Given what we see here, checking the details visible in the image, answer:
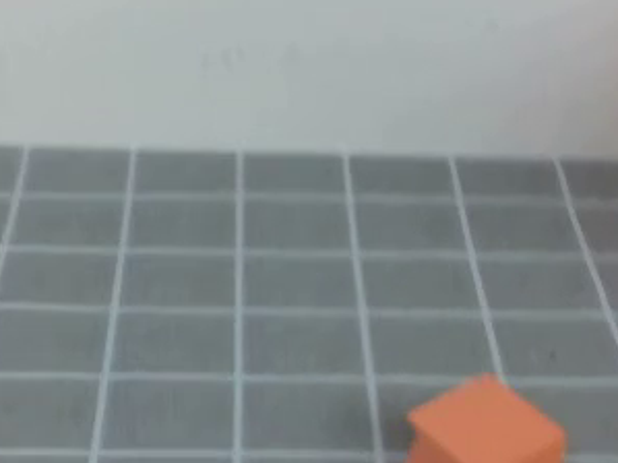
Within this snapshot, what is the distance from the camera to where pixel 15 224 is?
1.779ft

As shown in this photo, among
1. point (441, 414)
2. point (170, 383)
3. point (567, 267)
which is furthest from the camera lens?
point (567, 267)

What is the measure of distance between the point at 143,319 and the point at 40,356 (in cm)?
4.5

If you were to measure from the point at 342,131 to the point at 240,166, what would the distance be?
0.165 feet

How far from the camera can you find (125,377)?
463 mm

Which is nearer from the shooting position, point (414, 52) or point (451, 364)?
point (451, 364)

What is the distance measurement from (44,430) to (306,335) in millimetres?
112

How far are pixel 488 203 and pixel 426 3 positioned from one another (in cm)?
9.6

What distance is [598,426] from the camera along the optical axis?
0.46 meters

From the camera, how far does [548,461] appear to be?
39.8 centimetres

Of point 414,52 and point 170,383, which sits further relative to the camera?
point 414,52

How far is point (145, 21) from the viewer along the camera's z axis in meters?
0.55

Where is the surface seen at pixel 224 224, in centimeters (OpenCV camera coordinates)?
(-3.7, -0.3, 55.1)

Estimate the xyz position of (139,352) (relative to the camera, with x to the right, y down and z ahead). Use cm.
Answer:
(-6.5, 4.6, 47.6)

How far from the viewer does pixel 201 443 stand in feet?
1.43

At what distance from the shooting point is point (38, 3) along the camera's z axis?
0.54 m

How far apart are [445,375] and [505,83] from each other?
0.516 ft

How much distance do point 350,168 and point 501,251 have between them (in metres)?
0.09

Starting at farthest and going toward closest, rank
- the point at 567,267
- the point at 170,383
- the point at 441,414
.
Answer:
the point at 567,267 > the point at 170,383 > the point at 441,414

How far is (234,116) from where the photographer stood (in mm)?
580

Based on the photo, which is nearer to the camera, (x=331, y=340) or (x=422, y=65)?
(x=331, y=340)

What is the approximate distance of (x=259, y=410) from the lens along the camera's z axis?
0.45m

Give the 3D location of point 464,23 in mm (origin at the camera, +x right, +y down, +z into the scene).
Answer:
(67, -89, 552)
